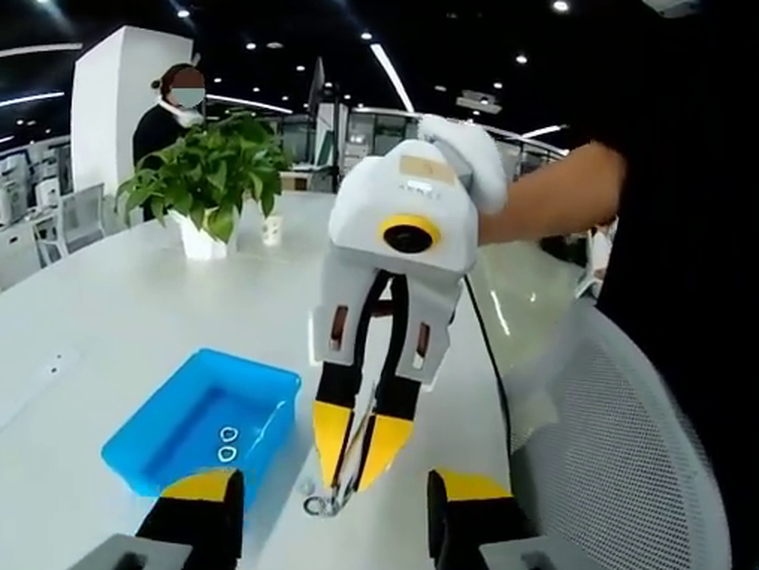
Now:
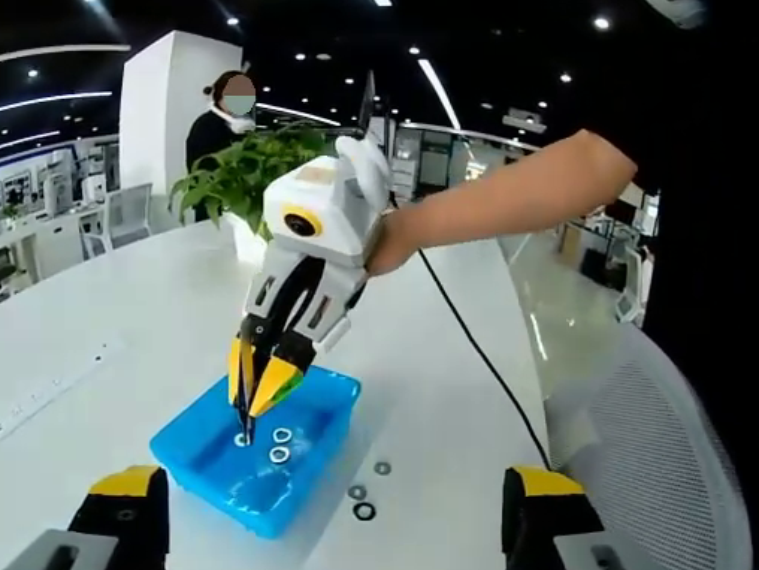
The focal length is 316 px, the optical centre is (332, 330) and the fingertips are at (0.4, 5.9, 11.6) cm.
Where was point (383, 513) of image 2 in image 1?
[333, 507]
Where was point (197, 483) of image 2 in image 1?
[149, 488]
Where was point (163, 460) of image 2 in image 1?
[114, 467]
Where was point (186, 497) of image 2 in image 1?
[140, 501]
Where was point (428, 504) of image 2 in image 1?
[378, 496]
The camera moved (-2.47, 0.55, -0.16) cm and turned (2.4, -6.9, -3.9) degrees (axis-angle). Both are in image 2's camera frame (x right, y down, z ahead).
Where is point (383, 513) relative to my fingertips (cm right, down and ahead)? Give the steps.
In image 1: (333, 507)
Lens distortion: too large to triangulate
Depth ≈ 22.9 cm
Right of the camera ≈ 4.2 cm
Down from the camera ≈ 15.2 cm
Offset = (right, down, depth) - fingertips = (4.2, 15.2, 22.9) - (0.4, 5.9, 11.6) = (3.8, 9.3, 11.3) cm
Between the fingers? no
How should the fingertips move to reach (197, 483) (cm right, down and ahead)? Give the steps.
In image 1: (149, 488)
Lens distortion: too large to triangulate
Depth ≈ 19.4 cm
Right of the camera ≈ -9.7 cm
Down from the camera ≈ 11.1 cm
Offset = (right, down, depth) - fingertips = (-9.7, 11.1, 19.4) - (0.4, 5.9, 11.6) = (-10.1, 5.2, 7.8) cm
Between the fingers? no
